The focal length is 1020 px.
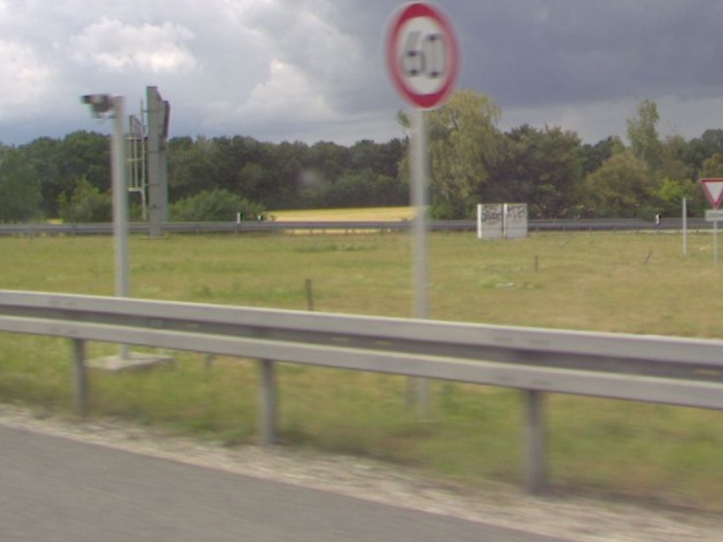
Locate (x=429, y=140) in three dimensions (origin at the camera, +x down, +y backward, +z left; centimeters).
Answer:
(-909, -7325, -494)

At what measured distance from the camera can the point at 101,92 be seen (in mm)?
10378

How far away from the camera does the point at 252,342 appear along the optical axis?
257 inches

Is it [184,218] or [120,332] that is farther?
[184,218]

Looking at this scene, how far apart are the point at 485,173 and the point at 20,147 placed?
30546mm

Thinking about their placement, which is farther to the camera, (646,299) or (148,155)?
(148,155)

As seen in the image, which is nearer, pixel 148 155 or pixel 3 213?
pixel 148 155

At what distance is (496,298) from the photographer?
66.2ft

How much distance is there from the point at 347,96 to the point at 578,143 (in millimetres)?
69900

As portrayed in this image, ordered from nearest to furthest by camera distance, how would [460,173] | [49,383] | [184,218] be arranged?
[49,383], [184,218], [460,173]

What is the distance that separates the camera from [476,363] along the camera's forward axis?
542 cm

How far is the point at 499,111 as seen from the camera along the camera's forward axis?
2882 inches

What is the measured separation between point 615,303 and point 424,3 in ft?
43.4

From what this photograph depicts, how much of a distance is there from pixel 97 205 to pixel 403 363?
63.4m

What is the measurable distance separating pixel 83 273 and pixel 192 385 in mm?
17696

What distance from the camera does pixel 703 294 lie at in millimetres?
22209

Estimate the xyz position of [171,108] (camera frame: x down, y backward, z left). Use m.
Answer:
(-8.90, -59.63, 10.50)

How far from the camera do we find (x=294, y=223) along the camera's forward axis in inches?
2289

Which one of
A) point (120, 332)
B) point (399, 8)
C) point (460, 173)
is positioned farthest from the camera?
point (460, 173)

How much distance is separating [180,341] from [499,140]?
68.5 m

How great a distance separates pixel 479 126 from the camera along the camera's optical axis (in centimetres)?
7100

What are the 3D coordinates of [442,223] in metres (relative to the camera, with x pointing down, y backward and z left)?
(-2.68, -60.23, -4.82)

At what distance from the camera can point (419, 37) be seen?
7.08 metres
